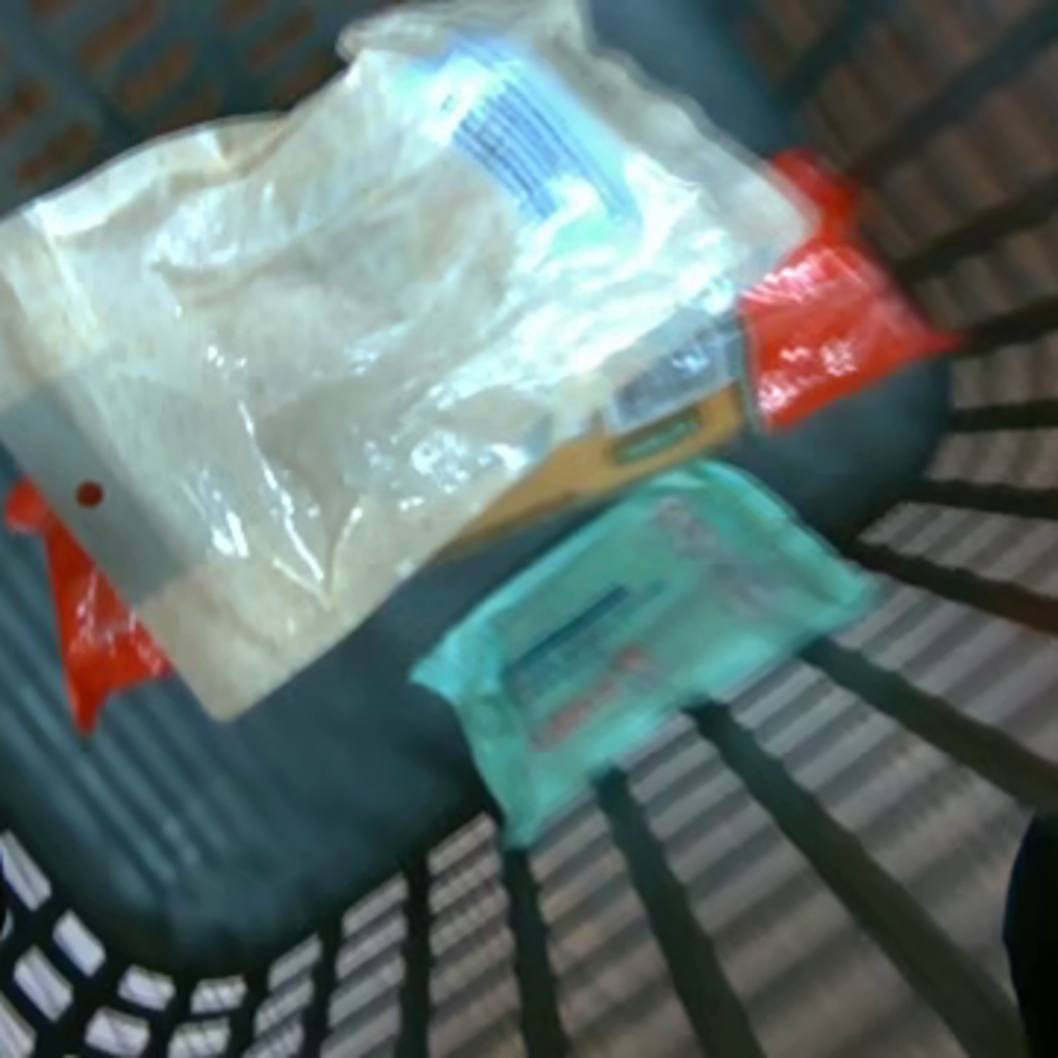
Once the image is turned upside down by a half-turn rotation, is the teal packet at (x=697, y=586) on the right or left of the package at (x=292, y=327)? Return JSON.

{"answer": "left"}

If you packed items into a bag while scanning the picture left to right, would the package go in after the teal packet at (x=697, y=586)? Return JSON.

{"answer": "no"}

Sorting by position in the frame with the lowest in the image listed first, which of the teal packet at (x=697, y=586) or the package comes first? Return JSON.

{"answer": "the teal packet"}

If the photo were flipped upside down, which of the teal packet at (x=697, y=586) or the package would end up nearer the top edge? Return JSON.

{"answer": "the teal packet"}

